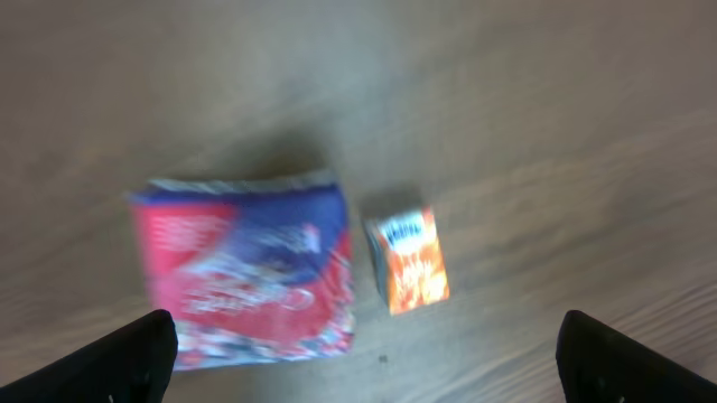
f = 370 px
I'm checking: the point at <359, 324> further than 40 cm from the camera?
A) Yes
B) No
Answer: B
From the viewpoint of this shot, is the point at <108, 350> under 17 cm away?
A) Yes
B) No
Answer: A
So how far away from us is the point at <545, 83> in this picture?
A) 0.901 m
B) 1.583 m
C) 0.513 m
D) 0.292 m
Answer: D
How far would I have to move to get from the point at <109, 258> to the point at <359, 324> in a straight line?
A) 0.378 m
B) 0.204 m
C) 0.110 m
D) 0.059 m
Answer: B
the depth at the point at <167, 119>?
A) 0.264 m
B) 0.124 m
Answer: A
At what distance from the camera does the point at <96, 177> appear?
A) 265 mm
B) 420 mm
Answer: A
